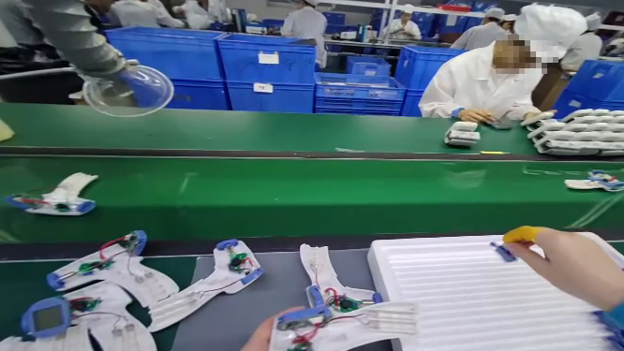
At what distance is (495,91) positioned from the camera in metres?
1.128

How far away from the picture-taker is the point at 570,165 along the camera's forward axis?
0.844 metres

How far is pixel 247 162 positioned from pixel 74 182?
0.454 metres

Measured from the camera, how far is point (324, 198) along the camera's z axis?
3.798 feet

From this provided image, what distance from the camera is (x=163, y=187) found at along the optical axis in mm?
961

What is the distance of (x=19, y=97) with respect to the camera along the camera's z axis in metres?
1.829

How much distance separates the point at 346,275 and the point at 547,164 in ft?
2.857

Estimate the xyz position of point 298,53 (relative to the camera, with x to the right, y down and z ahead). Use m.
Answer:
(-0.070, -0.962, 1.754)

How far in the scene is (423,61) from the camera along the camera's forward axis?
71.32 inches

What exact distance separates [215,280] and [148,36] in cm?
182.6

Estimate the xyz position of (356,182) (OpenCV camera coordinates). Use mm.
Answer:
(185, 42, 1177)

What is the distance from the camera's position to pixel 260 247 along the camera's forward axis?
0.460m

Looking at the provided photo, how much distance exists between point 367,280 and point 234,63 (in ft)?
5.952

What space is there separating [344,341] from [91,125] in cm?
113.9

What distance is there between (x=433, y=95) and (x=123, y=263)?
4.159 feet

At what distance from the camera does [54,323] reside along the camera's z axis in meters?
0.332

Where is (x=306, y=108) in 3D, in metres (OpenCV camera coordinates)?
(-0.031, -0.624, 2.072)

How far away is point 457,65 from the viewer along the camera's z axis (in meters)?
1.085
